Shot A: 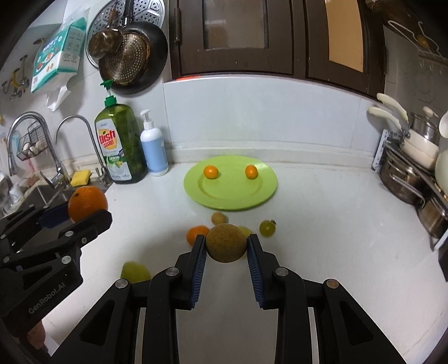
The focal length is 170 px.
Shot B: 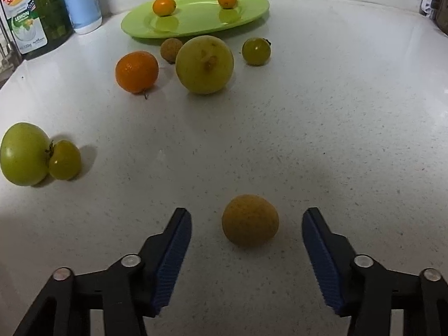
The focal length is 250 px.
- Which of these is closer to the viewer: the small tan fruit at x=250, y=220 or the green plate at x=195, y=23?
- It's the small tan fruit.
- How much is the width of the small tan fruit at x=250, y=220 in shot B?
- 2.9cm
